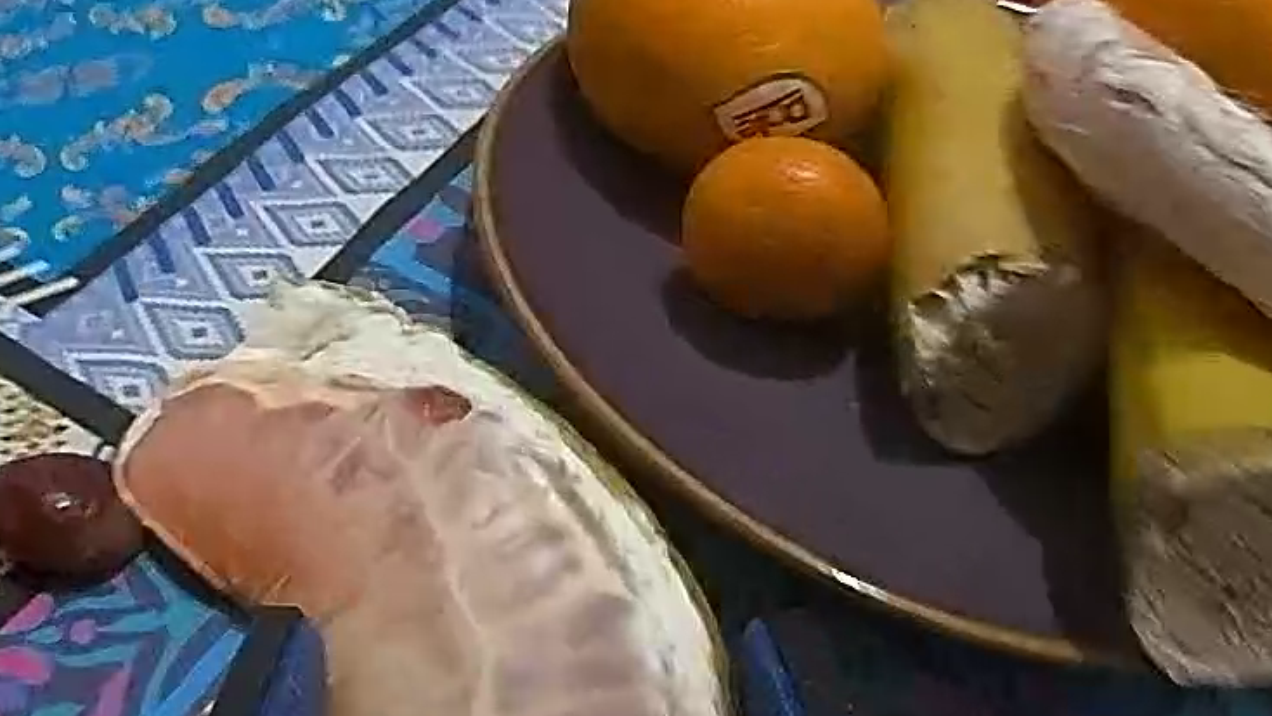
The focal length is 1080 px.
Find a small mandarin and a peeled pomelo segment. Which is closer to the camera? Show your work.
Small mandarin: at (782, 222), depth: about 16.1 cm
Peeled pomelo segment: at (449, 598), depth: about 12.2 cm
Depths: 12.2 < 16.1
Closer to the camera: peeled pomelo segment
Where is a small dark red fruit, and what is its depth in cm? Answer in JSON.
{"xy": [59, 512], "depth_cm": 14.7}
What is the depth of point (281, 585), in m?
0.136
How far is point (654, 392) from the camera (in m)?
0.160
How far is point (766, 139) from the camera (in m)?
0.167
